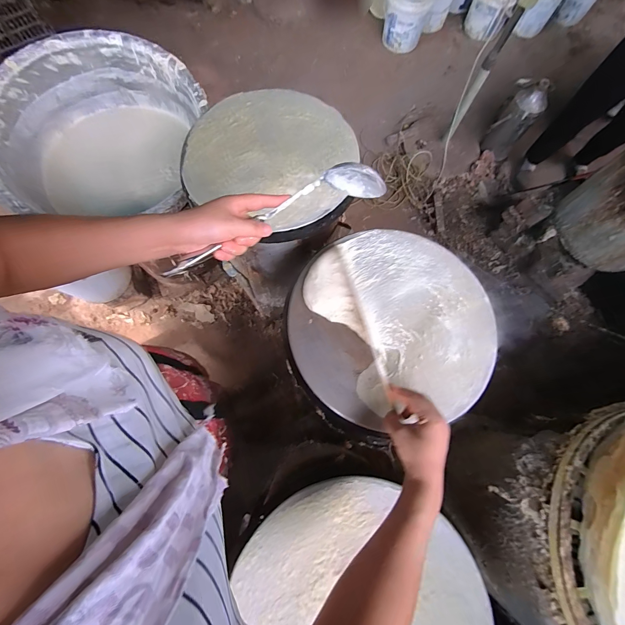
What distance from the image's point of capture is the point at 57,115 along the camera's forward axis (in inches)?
34.91

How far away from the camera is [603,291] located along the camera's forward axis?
48.78 inches

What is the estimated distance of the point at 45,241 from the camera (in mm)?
307

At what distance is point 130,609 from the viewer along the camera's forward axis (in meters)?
0.162

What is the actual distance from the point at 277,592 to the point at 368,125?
1947 millimetres

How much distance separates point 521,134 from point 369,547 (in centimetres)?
190.3

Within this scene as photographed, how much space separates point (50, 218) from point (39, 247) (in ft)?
0.116

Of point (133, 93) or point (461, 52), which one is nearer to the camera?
point (133, 93)

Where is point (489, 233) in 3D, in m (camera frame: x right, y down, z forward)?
(0.851, -0.380, 1.449)

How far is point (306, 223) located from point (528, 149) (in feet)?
5.222

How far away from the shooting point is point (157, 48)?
2.628ft

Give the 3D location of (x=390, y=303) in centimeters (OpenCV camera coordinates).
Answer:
(14.0, -1.6, 54.4)

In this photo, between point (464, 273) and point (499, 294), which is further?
point (499, 294)

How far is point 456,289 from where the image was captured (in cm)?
56.0

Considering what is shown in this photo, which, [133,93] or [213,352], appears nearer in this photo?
[133,93]

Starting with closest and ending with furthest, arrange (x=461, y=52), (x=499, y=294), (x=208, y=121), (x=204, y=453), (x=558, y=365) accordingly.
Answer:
(x=204, y=453) < (x=208, y=121) < (x=558, y=365) < (x=499, y=294) < (x=461, y=52)

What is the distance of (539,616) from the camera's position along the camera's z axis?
435mm

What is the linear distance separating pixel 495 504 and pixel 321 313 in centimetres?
48.9

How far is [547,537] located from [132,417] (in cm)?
52.2

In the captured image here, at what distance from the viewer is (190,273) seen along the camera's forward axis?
116.1 centimetres

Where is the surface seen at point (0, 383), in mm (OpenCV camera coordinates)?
(-171, 39, 165)

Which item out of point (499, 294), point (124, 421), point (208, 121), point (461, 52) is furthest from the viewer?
point (461, 52)

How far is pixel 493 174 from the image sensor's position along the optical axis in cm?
159.0
